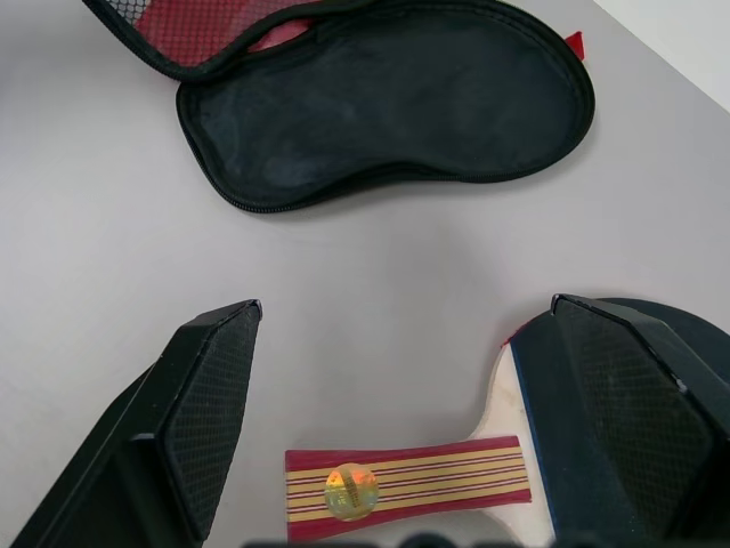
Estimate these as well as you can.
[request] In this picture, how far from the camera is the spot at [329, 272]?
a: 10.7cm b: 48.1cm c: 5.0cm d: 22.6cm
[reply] d
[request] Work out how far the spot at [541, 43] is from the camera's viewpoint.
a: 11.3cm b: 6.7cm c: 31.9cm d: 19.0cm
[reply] c
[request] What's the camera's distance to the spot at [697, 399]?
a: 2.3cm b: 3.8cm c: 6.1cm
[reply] c
